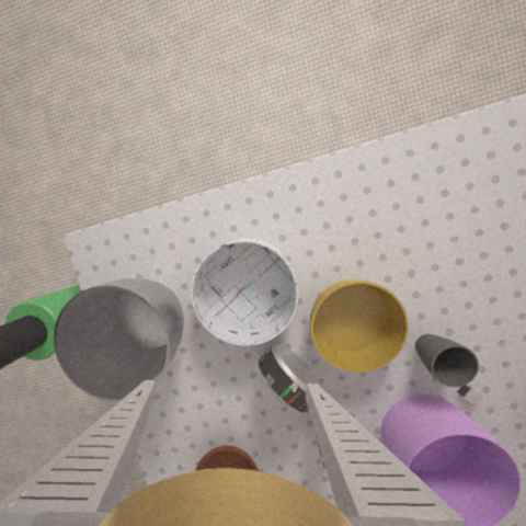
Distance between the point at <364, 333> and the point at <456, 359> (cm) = 10.9
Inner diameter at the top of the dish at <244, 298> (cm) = 12.6
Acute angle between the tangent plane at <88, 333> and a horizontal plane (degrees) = 83
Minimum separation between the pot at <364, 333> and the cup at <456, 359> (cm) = 2.8
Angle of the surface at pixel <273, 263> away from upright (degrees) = 90
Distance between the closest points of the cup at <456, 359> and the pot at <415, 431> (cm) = 4.0
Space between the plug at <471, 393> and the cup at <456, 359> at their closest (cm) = 5.0
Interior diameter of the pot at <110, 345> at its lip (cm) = 12.6
